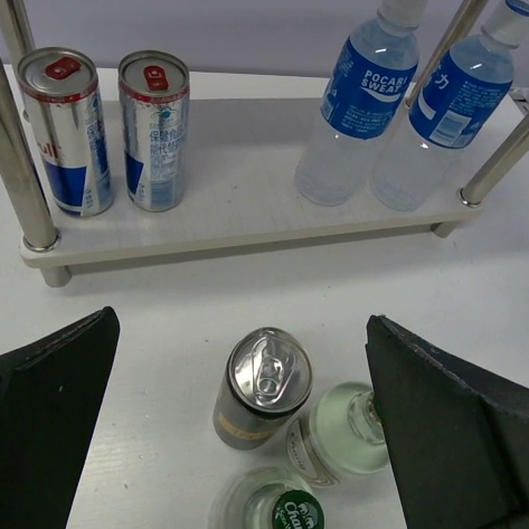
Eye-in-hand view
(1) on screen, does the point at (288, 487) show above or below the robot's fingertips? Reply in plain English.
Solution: The point at (288, 487) appears below the robot's fingertips in the 2D image.
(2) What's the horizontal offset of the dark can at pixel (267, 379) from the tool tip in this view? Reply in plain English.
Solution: Taken left-right from the claw, the dark can at pixel (267, 379) is located 0.5 inches right.
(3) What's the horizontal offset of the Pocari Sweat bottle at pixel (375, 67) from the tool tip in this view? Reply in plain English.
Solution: Taken left-right from the claw, the Pocari Sweat bottle at pixel (375, 67) is located 3.6 inches right.
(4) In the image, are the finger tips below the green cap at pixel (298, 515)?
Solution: No.
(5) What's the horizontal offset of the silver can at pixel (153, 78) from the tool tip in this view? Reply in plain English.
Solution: Taken left-right from the claw, the silver can at pixel (153, 78) is located 2.8 inches left.
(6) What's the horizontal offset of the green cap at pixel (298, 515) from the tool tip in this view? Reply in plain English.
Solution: Taken left-right from the claw, the green cap at pixel (298, 515) is located 1.0 inches right.
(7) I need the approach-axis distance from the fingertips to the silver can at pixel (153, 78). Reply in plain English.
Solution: The forward offset of the silver can at pixel (153, 78) from the gripper's fingertips along the approach axis is 8.8 inches.
